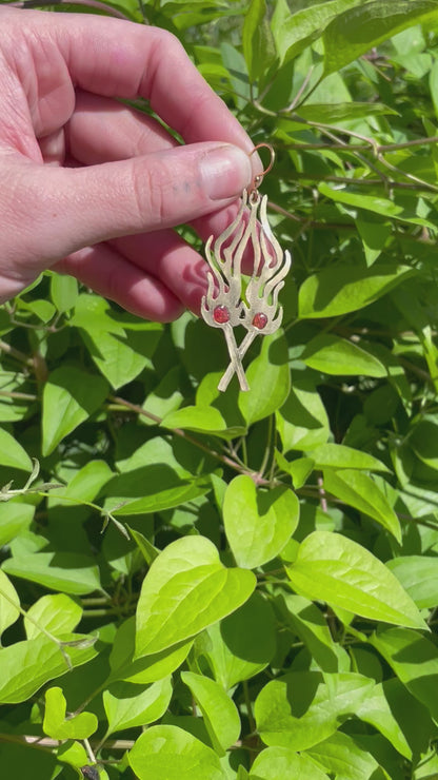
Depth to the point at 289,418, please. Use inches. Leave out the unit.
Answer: 18
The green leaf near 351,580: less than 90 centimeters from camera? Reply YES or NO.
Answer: YES
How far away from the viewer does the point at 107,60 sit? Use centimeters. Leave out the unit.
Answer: 45
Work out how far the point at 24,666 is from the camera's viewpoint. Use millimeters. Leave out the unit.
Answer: 385
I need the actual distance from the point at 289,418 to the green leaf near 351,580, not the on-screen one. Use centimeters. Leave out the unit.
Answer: 9
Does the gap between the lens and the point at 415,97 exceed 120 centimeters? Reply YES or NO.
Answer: NO
